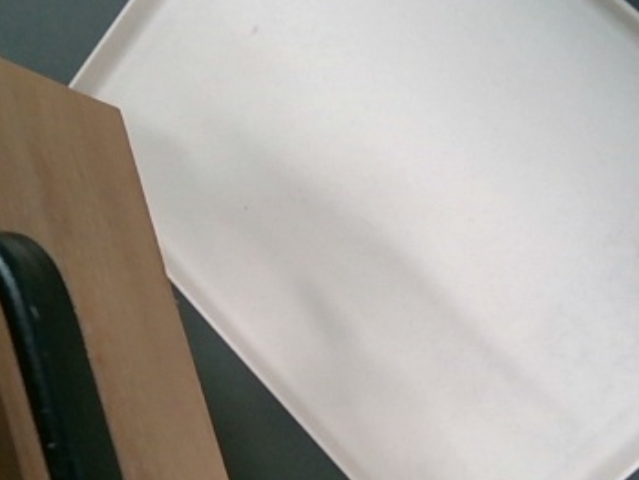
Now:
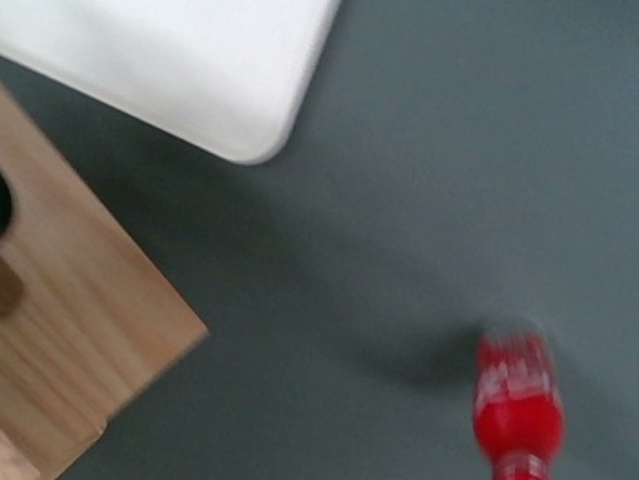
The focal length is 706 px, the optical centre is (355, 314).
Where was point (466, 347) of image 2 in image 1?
out of view
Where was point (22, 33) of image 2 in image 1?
[248, 315]
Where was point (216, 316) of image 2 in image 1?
out of view
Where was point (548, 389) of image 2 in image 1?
out of view
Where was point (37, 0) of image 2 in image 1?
[282, 290]
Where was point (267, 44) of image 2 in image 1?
[539, 459]
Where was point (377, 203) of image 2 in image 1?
out of view
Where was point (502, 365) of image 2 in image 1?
out of view
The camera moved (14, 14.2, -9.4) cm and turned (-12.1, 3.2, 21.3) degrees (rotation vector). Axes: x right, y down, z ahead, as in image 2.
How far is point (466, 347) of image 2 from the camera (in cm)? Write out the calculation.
Same point in image 1: out of view, so can't triangulate
Depth by eye ≈ 51.9 cm
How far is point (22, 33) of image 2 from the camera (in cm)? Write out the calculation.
Same point in image 1: (248, 315)
Lens distortion: small
Corrected for the turn = (248, 315) rotated by (12.1, -3.2, -21.3) degrees = (186, 214)
Disparity in y = 214 - 33 = 181 px
Pixels from centre = 214 - 314 = -100 px
Depth = (focal length * move down - pixels from centre * move ahead) / disparity = (706 * 14.2 - (-100) * (-9.4)) / 181 = (10025.2 - 940) / 181 = 9085.2 / 181 = 50.2 cm
